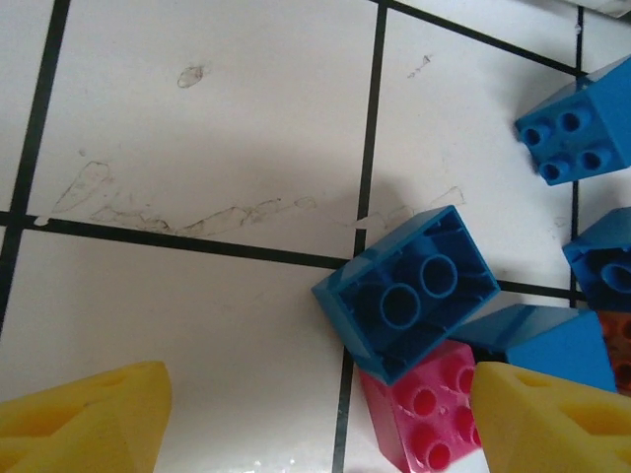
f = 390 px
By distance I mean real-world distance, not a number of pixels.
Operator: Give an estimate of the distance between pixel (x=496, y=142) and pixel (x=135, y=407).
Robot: 153 millimeters
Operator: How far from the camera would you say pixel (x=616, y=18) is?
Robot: 186 millimeters
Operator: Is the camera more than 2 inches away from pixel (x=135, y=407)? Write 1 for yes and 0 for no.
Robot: 1
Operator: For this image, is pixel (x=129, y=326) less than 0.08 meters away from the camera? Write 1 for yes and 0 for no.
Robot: 0
